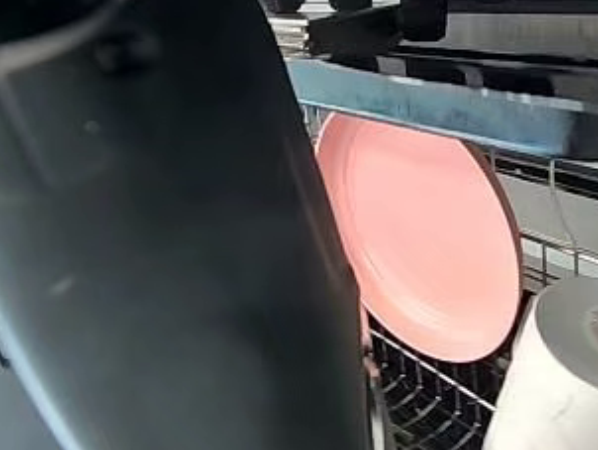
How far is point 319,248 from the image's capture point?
0.220 feet

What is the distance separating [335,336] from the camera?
7.1cm

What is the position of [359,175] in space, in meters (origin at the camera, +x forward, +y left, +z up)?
(0.476, -0.048, 0.039)

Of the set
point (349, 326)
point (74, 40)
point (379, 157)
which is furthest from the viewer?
point (379, 157)

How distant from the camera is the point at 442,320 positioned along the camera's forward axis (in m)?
0.456

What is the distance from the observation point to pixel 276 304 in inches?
2.53

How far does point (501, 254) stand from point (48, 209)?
347mm

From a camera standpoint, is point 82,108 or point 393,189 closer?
point 82,108

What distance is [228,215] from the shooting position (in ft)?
0.191

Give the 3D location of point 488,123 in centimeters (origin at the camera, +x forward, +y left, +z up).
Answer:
(10.2, -3.3, 1.8)

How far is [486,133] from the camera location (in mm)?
103

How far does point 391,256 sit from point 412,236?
0.132 ft

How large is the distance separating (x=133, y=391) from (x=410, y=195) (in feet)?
1.251

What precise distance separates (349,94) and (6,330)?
8.7 centimetres

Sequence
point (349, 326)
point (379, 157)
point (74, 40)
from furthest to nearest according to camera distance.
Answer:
point (379, 157), point (349, 326), point (74, 40)

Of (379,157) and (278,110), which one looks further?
(379,157)

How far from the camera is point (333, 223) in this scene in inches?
2.84

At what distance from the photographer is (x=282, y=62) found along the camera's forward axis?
0.204 feet

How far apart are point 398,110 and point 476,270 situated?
0.990 feet

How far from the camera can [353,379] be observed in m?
0.076

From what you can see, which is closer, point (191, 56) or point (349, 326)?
point (191, 56)

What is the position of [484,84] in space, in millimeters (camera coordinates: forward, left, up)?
(103, -33, 25)
